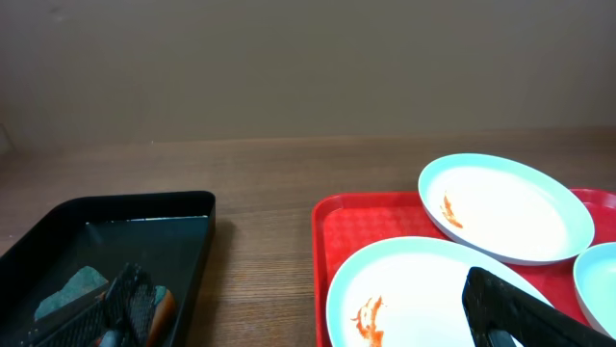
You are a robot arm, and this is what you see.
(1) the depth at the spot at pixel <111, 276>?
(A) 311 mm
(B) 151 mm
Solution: (A) 311 mm
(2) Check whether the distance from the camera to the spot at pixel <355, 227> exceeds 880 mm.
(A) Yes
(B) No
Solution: (B) No
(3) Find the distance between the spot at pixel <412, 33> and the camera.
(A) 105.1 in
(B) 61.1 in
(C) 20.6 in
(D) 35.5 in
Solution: (C) 20.6 in
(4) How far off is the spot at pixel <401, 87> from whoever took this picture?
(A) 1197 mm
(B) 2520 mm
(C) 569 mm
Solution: (C) 569 mm
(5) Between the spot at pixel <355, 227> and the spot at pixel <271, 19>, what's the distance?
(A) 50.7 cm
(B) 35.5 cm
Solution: (B) 35.5 cm
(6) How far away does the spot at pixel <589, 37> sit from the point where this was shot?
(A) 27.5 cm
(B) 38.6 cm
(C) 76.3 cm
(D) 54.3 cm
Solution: (D) 54.3 cm
